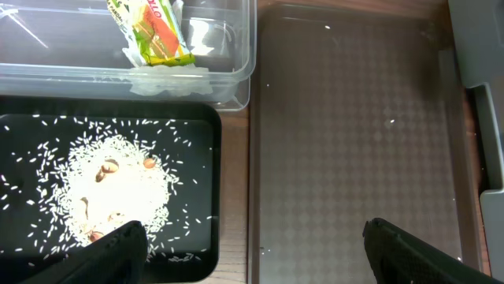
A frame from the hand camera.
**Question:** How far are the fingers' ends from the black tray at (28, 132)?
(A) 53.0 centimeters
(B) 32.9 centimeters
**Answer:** B

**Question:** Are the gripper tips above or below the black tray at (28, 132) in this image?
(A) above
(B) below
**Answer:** B

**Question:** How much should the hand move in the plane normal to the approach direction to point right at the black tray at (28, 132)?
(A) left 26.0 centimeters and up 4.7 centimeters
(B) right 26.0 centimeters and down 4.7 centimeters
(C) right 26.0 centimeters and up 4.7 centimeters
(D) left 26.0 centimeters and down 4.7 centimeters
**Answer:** D

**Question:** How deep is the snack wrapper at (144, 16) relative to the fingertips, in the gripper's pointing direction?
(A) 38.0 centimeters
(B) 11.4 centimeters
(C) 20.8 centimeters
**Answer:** C

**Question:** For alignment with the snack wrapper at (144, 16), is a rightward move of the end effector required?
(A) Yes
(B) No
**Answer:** B

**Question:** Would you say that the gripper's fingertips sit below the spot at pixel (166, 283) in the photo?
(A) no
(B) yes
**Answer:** A

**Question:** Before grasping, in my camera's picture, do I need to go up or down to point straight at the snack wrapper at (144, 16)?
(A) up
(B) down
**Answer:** A

